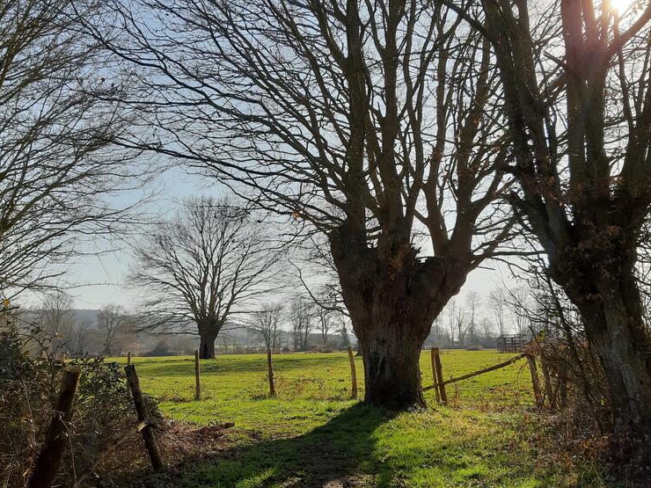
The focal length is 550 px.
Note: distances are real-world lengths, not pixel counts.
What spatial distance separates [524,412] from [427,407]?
71.5 inches

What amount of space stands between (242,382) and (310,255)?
9.80m

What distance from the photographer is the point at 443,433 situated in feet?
28.6

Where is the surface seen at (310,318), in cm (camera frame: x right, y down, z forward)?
(-143, 689, 5121)

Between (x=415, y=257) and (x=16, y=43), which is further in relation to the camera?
(x=415, y=257)

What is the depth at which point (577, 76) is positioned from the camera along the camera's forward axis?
6185 millimetres

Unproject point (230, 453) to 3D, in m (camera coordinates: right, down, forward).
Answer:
(-1.43, 3.15, 8.35)

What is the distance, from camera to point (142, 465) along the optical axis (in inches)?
287

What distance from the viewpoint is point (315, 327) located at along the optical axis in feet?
211

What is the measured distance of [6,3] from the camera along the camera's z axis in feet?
29.9

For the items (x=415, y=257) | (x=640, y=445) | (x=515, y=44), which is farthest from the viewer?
(x=415, y=257)

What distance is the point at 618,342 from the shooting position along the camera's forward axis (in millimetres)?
5902

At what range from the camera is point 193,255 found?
40671mm

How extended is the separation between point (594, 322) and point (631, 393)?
0.79 m

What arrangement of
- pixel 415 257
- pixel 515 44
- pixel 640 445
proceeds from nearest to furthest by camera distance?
pixel 640 445 → pixel 515 44 → pixel 415 257

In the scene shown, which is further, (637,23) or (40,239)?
(40,239)

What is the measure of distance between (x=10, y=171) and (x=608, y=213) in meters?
9.23

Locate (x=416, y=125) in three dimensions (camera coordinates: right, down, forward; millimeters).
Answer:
(1692, -2213, 10319)

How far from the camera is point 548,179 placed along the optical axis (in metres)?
6.17

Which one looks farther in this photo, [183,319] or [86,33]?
[183,319]

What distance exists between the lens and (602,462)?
5.83 m

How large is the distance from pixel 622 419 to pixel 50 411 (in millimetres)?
5837

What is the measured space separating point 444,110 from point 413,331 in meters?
4.35
